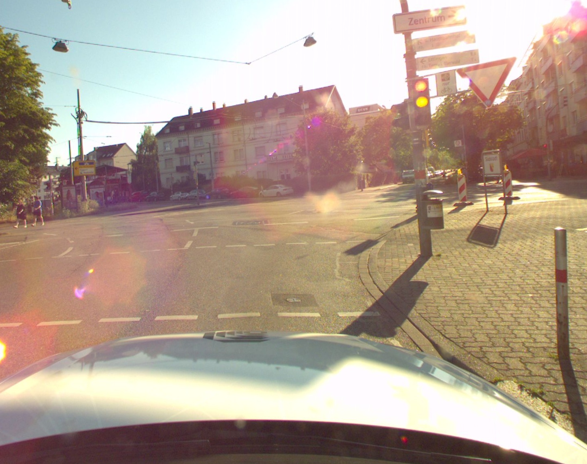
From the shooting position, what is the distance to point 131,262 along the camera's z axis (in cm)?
770

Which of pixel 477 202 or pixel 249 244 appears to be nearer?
pixel 249 244

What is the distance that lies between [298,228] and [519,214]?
5896mm

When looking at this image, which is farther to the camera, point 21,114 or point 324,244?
point 21,114

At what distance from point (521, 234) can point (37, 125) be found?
33.4m

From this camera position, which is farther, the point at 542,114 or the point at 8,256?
the point at 542,114

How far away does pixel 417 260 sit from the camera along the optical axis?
23.7 ft

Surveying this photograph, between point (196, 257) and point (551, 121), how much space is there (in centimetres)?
5590

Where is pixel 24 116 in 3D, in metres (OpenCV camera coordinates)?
(-22.12, -9.21, 28.25)

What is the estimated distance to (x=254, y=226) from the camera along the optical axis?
12782 mm

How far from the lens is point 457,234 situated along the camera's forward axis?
31.0 ft

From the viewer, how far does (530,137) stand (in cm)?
6451

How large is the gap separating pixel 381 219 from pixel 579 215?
15.9 ft

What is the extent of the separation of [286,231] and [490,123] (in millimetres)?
35193

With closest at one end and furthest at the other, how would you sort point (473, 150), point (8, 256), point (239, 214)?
1. point (8, 256)
2. point (239, 214)
3. point (473, 150)

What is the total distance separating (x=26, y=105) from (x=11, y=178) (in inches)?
242

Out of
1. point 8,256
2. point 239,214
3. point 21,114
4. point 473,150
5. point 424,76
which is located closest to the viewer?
point 424,76

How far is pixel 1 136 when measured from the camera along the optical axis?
24618mm

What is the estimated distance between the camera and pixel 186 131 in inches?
2903

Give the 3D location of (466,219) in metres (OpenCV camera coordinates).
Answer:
(4.52, -0.41, 11.52)

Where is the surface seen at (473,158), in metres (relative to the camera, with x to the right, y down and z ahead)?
(18.56, -7.95, 44.81)

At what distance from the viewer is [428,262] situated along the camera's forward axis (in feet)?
23.1

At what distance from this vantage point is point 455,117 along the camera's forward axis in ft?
146
